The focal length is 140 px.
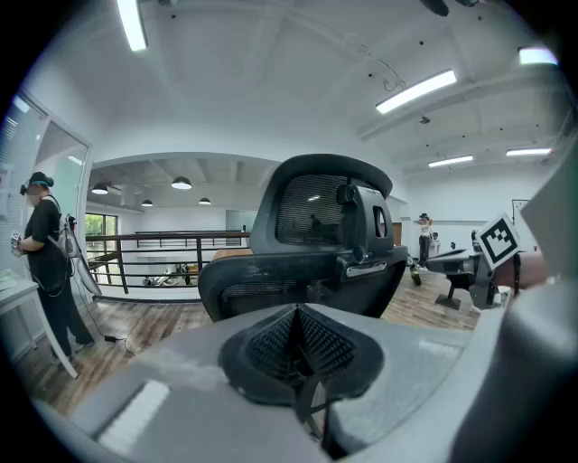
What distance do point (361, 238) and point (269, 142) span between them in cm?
224.5

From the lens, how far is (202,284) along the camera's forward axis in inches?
8.06

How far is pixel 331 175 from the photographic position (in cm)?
24.8

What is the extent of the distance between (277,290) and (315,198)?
0.193 meters

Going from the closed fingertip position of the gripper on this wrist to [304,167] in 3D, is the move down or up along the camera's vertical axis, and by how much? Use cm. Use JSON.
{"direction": "up", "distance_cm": 17.7}

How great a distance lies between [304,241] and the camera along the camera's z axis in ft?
0.943

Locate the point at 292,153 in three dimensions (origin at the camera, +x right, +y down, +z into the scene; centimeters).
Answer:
(1.3, -132.5, 207.4)

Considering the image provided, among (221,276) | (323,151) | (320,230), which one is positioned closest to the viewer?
(221,276)

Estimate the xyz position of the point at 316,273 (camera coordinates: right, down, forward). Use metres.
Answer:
(0.044, 0.071, 0.229)

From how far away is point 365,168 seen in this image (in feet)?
0.784

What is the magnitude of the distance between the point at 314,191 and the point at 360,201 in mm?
94

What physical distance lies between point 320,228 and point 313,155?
141mm

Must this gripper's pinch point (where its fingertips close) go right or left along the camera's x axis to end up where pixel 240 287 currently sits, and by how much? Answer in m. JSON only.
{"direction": "left", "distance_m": 0.094}

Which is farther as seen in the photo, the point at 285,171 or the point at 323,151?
the point at 323,151

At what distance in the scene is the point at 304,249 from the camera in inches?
10.38

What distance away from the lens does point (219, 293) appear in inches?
8.10

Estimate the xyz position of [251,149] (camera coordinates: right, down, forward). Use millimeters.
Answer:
(-594, -1244, 1807)

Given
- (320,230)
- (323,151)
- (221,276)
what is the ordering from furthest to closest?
(323,151) > (320,230) > (221,276)

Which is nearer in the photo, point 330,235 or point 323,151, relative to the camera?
point 330,235

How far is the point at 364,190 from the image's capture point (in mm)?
215

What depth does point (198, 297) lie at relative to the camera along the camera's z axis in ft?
5.189

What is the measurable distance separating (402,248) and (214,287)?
460mm

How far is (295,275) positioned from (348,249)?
10.6 cm

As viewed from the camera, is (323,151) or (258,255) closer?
(258,255)

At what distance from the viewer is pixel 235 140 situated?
65.78 inches

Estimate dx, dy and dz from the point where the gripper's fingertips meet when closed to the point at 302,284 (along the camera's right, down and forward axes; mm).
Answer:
(14, 43, 136)

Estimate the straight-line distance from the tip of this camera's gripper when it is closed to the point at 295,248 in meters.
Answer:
0.164
